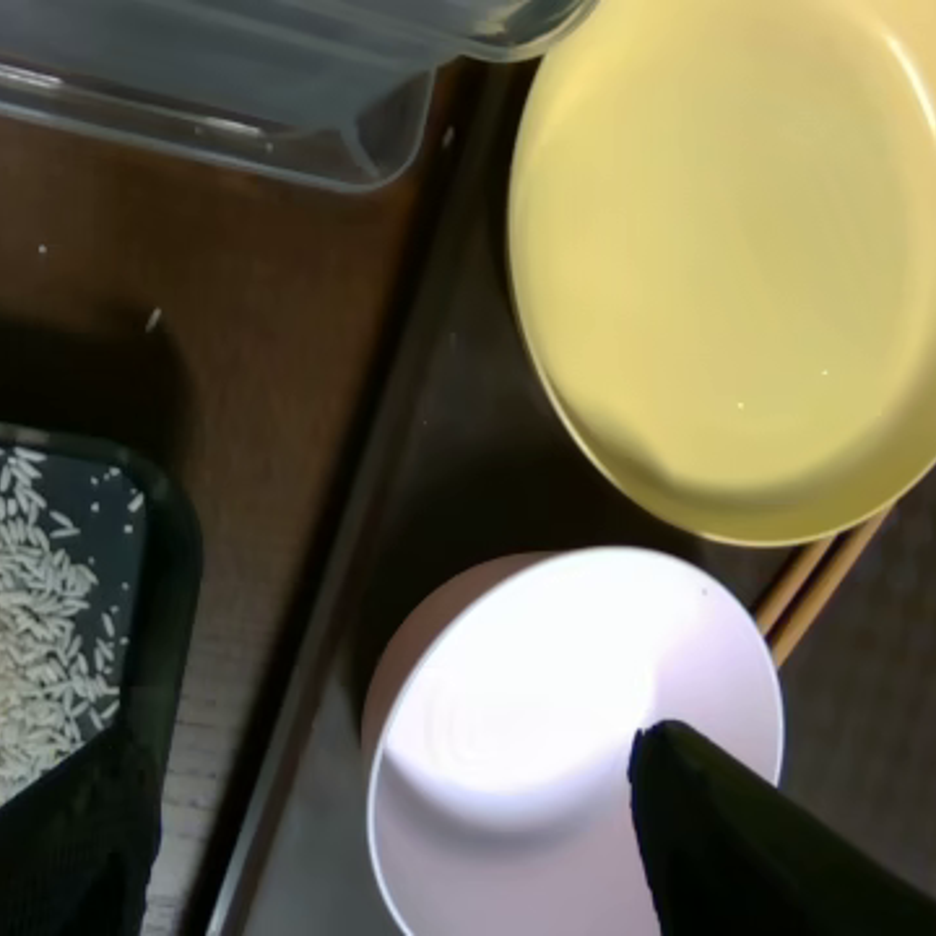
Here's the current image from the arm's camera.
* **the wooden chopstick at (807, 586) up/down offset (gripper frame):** 3.6 inches down
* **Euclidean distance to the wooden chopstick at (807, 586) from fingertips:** 9.6 inches
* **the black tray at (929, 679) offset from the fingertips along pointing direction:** 7.0 inches
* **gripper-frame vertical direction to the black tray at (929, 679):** down
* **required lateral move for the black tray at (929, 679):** right
